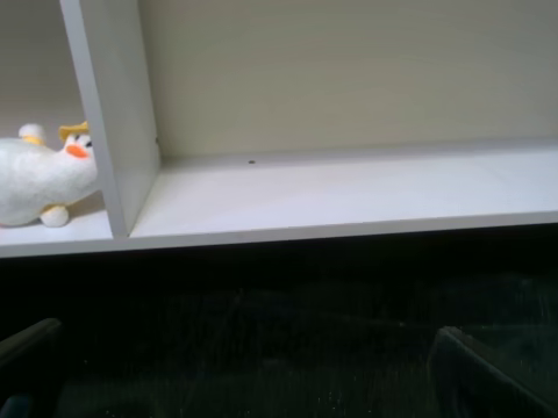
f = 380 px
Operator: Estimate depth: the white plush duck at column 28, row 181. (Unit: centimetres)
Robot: 30.0 centimetres
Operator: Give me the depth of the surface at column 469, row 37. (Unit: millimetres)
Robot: 456 millimetres
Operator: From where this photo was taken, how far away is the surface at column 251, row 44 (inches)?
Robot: 16.7 inches
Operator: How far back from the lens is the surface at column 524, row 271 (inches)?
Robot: 16.3 inches
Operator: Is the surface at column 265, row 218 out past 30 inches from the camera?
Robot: no
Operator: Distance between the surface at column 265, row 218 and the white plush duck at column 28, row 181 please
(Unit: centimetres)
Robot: 20.1 centimetres
